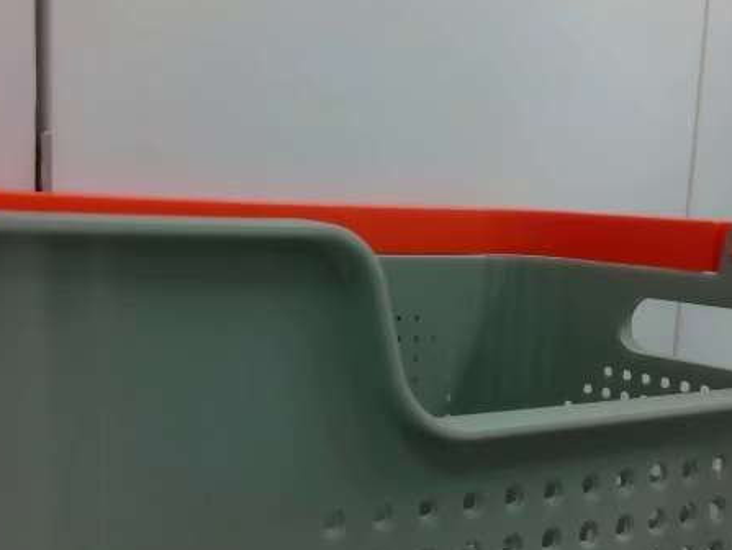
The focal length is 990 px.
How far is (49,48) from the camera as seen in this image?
0.401m

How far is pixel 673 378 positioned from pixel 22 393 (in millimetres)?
363

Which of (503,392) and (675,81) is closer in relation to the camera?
(503,392)

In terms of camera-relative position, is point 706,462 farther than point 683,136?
No

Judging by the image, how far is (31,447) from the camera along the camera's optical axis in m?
0.151

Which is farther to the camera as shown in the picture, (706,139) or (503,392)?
(706,139)

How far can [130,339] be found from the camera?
0.505 feet

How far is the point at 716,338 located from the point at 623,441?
0.478 metres

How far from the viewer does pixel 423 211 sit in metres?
0.496

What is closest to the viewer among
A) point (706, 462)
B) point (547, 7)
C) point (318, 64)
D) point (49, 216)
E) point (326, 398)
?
point (49, 216)

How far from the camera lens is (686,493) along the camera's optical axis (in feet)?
0.742

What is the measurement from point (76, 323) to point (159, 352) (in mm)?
14

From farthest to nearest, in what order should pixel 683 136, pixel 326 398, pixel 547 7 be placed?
pixel 683 136 → pixel 547 7 → pixel 326 398

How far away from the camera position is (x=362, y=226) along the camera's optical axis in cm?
47.7

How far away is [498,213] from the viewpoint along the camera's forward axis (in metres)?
0.518

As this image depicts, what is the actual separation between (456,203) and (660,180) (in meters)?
0.158

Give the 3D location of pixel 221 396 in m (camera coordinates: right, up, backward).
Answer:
(-0.024, -0.020, -0.163)

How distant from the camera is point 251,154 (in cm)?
45.6

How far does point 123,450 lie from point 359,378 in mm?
43

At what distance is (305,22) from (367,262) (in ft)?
1.051

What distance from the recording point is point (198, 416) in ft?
0.531

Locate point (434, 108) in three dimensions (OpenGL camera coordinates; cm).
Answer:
(3.5, 8.4, -51.2)

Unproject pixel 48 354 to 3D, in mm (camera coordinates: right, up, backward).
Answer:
(-48, -12, -150)
